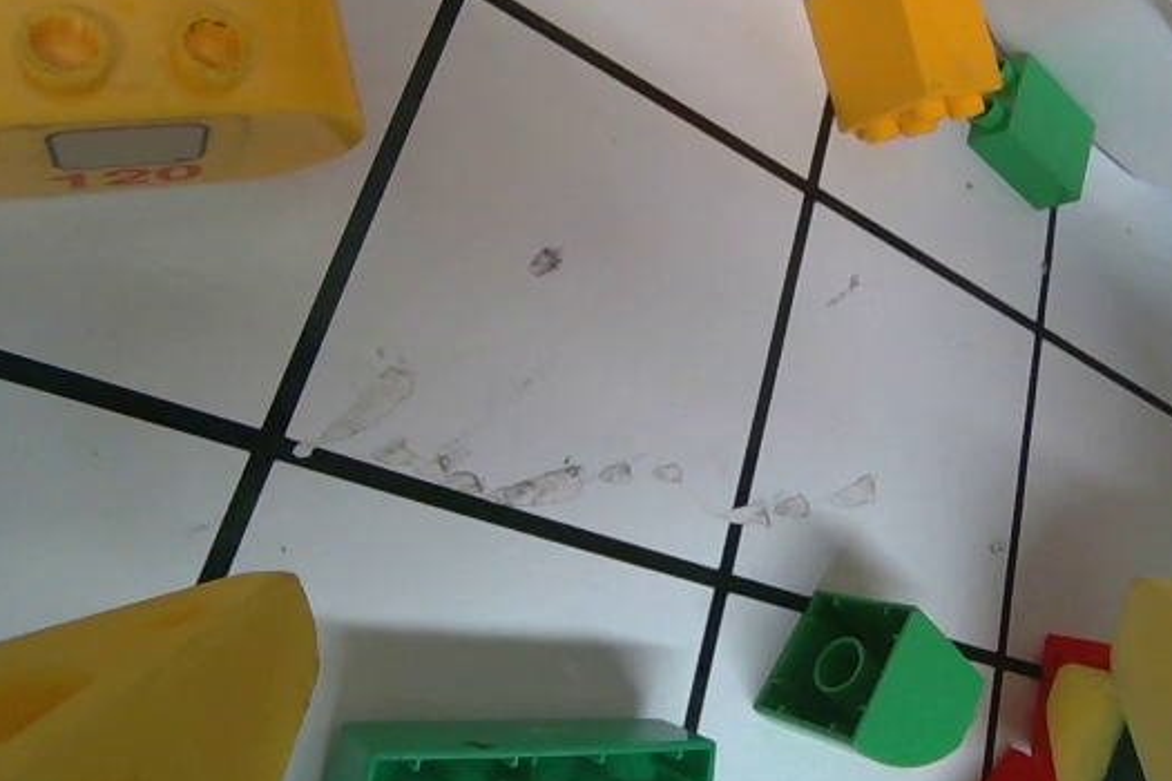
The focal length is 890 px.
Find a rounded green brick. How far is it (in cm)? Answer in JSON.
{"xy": [867, 677], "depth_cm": 18.5}
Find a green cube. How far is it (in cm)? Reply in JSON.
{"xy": [1028, 128], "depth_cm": 26.5}
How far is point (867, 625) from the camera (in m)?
0.196
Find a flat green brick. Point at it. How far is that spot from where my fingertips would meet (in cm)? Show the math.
Where the fingertips would meet: pixel (714, 618), depth ~ 9.4 cm
Flat green brick: pixel (519, 773), depth ~ 15.0 cm
Ahead = object depth - fingertip depth = 15.0 - 9.4 = 5.6 cm
Right of the fingertips ~ -3.3 cm
Down from the fingertips ~ 4.7 cm
Straight-line distance = sqrt(ahead**2 + right**2 + down**2) = sqrt(5.6**2 + (-3.3)**2 + 4.7**2) = 8.0 cm
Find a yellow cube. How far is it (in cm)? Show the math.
Pixel: (907, 41)
Edge pixels: (822, 65), (985, 19)
Apparent span = sqrt((985 - 822)**2 + (65 - 19)**2) = 169 px
Physical span ~ 4.4 cm
Depth = focal length * physical span / apparent span = 890 * 4.4 / 169 = 23.2 cm
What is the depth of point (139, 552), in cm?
13.6
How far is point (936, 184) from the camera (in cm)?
26.0
